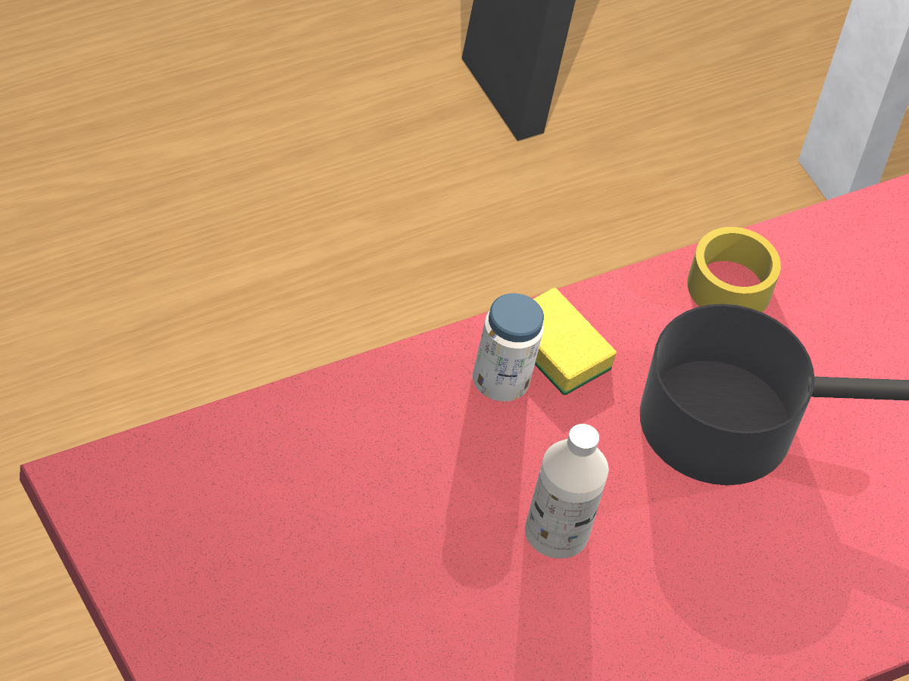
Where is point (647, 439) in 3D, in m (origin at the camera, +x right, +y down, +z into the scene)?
(0.203, 0.104, 3.320)

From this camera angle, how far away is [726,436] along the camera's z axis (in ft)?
10.596

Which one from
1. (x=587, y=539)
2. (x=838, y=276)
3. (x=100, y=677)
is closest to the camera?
(x=587, y=539)

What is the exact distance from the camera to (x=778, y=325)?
3323 millimetres

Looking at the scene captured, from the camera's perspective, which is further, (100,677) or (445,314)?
(445,314)

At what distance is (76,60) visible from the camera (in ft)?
15.811

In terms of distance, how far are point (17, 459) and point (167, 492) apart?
3.901 feet

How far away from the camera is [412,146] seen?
15.764ft

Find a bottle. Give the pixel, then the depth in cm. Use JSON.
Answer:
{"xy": [567, 494], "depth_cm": 312.6}

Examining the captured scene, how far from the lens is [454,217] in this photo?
4.728m

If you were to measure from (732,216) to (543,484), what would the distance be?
5.671 ft

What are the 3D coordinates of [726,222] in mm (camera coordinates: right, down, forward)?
(414, -180, 4798)

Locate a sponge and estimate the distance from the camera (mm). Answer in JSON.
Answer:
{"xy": [570, 345], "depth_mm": 3347}

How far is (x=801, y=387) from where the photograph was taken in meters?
3.321

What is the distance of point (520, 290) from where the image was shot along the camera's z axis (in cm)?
465.6

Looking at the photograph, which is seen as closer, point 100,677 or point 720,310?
point 720,310

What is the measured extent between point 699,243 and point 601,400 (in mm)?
223

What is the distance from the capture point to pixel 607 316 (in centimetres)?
342.0

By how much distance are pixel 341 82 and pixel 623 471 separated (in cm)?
170.1
